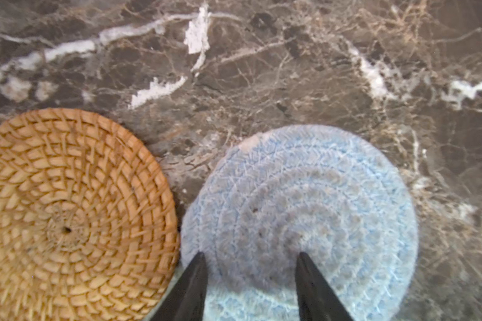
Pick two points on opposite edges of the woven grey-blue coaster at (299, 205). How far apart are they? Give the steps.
Actual size ≈ 11.0 cm
Edges: (181, 228), (417, 228)
Apparent size = 417 − 181 = 236 px
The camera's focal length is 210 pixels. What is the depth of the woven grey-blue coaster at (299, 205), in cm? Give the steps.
Distance = focal length × actual size / apparent size = 210 × 11.0 / 236 = 9.8 cm
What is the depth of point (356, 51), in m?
0.10
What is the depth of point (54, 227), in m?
0.10
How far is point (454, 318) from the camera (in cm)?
10.4
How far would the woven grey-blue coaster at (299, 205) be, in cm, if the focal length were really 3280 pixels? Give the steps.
Distance = focal length × actual size / apparent size = 3280 × 11.0 / 236 = 152.9 cm
